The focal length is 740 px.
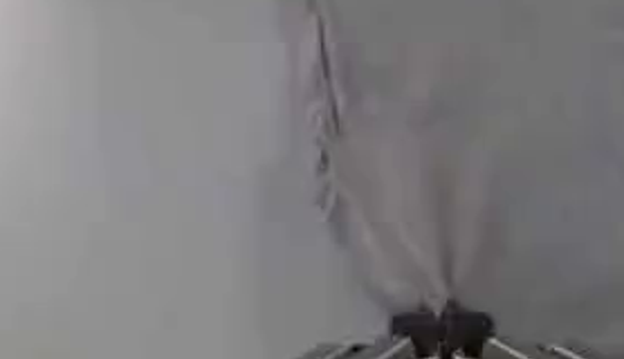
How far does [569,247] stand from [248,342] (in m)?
0.12

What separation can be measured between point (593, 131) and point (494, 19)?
4.69 inches

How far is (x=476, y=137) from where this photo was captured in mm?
325

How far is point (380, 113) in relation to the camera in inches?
13.39

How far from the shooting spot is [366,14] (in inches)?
16.57

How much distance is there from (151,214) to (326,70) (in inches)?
4.95

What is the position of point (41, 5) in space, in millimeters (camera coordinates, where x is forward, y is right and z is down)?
(411, -144, -94)

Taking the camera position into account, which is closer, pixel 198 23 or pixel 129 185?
pixel 129 185

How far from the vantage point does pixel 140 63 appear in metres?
0.37

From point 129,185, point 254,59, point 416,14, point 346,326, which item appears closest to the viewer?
point 346,326

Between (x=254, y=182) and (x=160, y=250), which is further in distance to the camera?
(x=254, y=182)

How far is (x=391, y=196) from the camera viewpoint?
0.960 ft

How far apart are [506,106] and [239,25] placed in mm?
153

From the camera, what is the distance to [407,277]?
0.845ft

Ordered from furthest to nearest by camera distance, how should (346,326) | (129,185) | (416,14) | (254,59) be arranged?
1. (416,14)
2. (254,59)
3. (129,185)
4. (346,326)

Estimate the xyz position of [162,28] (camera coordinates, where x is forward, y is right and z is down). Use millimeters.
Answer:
(400, -78, -80)

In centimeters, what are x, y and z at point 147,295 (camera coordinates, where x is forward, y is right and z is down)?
(25.4, -5.3, 3.8)

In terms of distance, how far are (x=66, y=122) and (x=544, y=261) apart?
0.21m

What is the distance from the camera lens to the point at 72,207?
0.29 meters

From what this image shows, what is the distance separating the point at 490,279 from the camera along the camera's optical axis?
258 mm

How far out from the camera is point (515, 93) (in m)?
0.36

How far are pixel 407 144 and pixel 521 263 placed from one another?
81 mm

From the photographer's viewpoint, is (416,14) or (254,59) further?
(416,14)
